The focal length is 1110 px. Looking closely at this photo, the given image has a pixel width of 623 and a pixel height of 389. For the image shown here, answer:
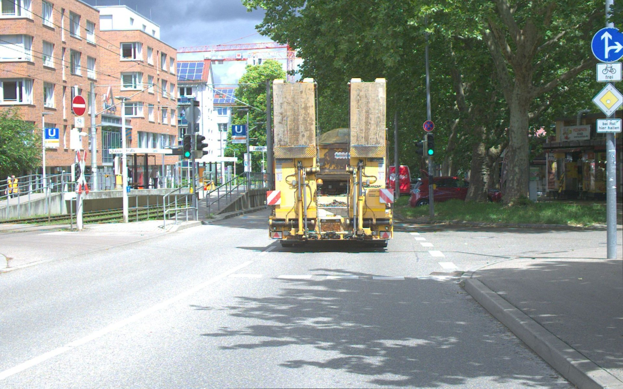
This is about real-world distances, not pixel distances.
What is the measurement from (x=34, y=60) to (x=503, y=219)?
43886 mm

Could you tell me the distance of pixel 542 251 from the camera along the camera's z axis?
77.1ft

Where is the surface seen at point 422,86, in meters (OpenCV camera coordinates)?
(5.08, -4.66, 50.04)

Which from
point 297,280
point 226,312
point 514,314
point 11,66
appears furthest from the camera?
point 11,66

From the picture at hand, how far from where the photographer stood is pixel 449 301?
14.1m

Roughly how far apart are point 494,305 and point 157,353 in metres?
4.66

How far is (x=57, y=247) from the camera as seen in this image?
2400 centimetres

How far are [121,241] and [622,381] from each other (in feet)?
66.6

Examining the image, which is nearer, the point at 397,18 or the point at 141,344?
the point at 141,344

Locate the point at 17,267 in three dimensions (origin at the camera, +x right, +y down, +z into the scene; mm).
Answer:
(-4826, 1271, 18383)

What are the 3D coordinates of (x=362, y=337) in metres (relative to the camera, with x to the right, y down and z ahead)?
(0.51, 1.42, 10.80)

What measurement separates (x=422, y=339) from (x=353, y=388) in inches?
106

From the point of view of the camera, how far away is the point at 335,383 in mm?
8364

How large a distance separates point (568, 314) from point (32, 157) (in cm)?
5618

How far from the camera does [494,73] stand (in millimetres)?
43511

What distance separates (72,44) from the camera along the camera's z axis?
79.2 metres

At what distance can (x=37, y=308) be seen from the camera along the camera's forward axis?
12.9 metres

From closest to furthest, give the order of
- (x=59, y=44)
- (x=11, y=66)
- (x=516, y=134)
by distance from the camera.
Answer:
(x=516, y=134) < (x=11, y=66) < (x=59, y=44)

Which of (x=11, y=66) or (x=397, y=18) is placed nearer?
(x=397, y=18)

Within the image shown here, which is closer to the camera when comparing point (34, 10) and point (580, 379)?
point (580, 379)

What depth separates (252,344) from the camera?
10469 mm

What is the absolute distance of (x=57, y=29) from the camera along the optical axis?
7561 cm

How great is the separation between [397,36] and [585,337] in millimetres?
23874
